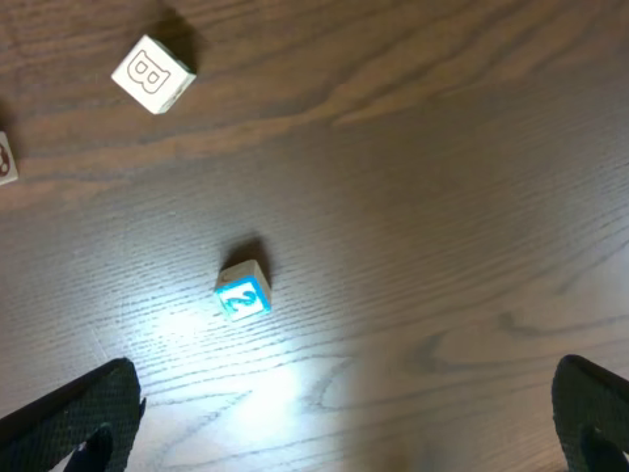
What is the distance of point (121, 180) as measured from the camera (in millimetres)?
283

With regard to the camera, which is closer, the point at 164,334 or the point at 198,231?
the point at 198,231

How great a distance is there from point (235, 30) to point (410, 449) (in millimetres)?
362

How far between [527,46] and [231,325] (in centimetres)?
28.8

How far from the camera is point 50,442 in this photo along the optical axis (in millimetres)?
74

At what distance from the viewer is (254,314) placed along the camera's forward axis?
29.0 cm

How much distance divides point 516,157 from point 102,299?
313 millimetres

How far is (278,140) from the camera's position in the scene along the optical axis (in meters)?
0.284

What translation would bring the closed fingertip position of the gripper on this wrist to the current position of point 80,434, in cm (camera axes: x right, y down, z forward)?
(-4.9, 0.2, -1.4)

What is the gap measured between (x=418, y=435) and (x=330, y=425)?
8.2 cm

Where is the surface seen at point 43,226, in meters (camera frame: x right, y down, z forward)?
(-0.176, -0.006, 0.287)

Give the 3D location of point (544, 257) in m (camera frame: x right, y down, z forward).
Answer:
(0.185, 0.017, 0.329)

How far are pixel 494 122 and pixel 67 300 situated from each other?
0.324m

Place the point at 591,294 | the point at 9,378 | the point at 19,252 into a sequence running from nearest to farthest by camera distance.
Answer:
the point at 19,252, the point at 9,378, the point at 591,294

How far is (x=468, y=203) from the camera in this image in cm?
31.0

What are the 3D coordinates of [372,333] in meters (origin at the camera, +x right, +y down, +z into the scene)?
(0.047, 0.077, 0.335)

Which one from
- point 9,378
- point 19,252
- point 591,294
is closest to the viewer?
point 19,252

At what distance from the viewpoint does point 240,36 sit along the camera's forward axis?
0.862 ft

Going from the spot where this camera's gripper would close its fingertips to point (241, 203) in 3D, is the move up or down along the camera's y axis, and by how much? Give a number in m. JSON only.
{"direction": "up", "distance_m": 0.056}

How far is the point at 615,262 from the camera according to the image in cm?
33.7

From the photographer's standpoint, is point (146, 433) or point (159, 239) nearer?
point (159, 239)

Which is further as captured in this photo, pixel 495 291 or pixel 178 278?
pixel 495 291

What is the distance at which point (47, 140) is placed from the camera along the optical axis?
0.891ft

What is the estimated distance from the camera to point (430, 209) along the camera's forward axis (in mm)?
308

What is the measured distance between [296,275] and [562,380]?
0.236 m

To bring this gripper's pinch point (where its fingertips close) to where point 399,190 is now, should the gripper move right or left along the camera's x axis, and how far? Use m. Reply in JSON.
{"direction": "right", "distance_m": 0.055}

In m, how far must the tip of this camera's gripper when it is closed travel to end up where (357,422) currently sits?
0.295
